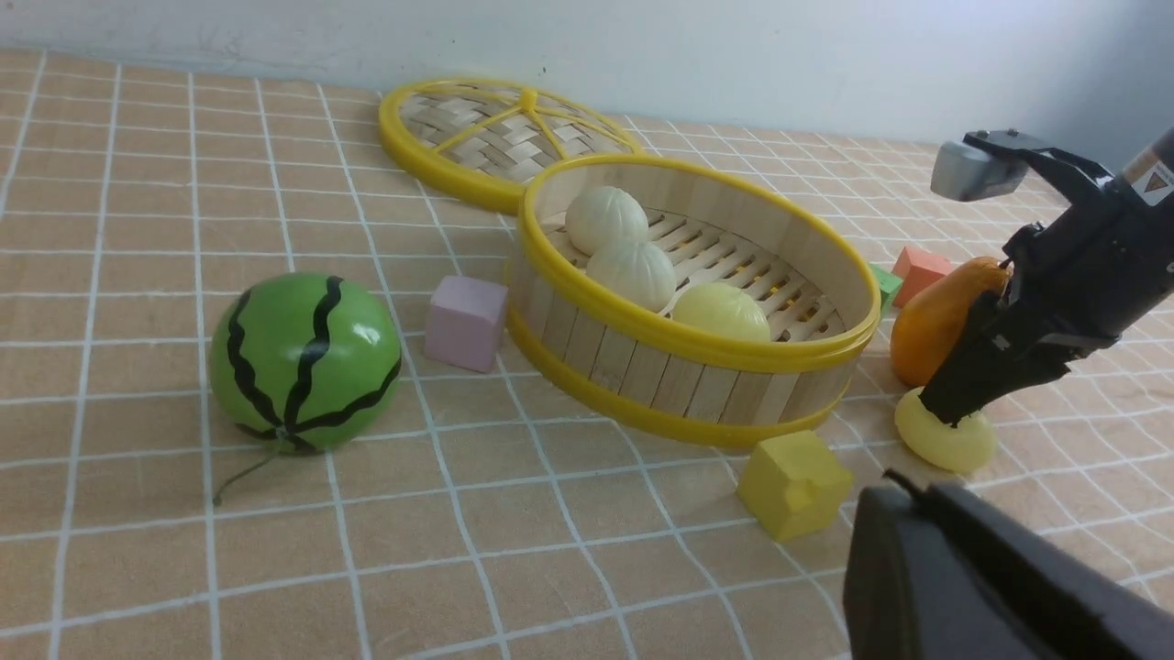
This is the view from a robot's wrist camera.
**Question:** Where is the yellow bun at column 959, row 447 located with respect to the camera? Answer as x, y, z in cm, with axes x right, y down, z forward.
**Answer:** 19.9, 5.8, 45.0

